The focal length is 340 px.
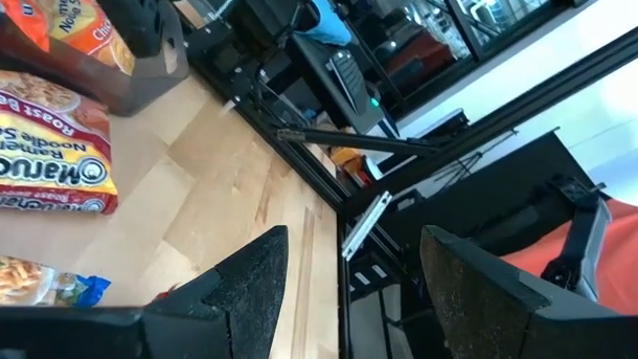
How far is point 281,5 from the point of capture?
0.474 metres

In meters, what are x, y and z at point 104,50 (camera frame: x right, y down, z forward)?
(-0.188, -0.112, 0.295)

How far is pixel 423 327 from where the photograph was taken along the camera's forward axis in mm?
2647

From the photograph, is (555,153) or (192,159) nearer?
(192,159)

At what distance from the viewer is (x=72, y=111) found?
0.274 metres

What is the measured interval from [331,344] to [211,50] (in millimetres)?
469

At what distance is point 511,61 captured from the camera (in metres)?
3.219

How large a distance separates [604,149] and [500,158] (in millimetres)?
801

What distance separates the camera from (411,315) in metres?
2.754

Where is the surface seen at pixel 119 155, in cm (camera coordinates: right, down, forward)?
(-19.6, -2.4, 33.3)

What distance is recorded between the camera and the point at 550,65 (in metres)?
3.030

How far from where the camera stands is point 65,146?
9.82 inches

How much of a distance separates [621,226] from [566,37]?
1874 millimetres

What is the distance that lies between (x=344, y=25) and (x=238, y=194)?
1.009m

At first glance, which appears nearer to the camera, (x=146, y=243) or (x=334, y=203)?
(x=146, y=243)

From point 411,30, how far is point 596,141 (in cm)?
196.2

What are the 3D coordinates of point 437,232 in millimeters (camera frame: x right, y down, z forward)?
(35, 16, 99)

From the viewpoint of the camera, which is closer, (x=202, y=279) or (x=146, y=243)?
(x=202, y=279)

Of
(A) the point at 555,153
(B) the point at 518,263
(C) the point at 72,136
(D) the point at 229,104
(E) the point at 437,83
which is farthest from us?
(E) the point at 437,83

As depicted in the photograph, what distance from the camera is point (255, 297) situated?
0.237ft

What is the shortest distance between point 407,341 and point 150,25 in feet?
9.631

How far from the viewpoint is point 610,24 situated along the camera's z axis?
286.8cm

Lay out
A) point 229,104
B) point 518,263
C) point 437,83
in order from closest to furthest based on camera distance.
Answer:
1. point 229,104
2. point 518,263
3. point 437,83
